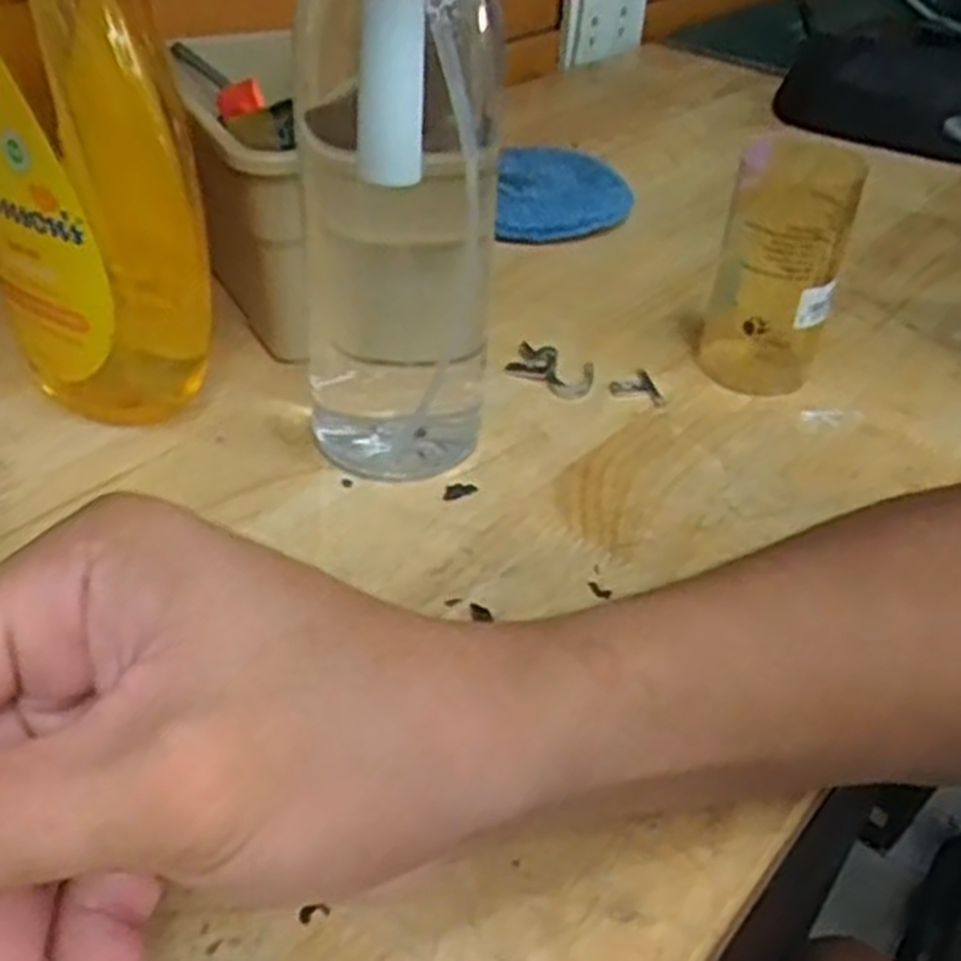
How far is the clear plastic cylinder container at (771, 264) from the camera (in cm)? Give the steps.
Opposite edges: (811, 139), (742, 392)
True size ≈ 11.4 cm
Size in pixels = √((811 - 742)² + (392 - 139)²) = 262 px
Focal length ≈ 1010 px
Depth = focal length × true size / size in pixels = 1010 × 11.4 / 262 = 43.9 cm
